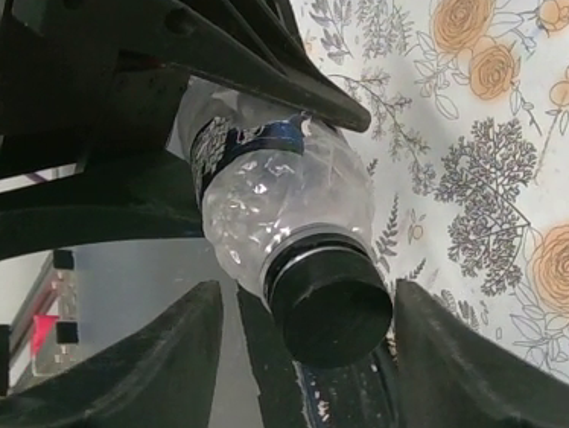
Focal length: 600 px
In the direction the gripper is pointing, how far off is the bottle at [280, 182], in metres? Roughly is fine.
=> About 0.03 metres.
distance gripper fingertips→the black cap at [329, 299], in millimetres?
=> About 7 millimetres.
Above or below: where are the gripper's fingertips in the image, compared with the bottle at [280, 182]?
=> Below.
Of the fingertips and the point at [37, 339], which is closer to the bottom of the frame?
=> The point at [37, 339].
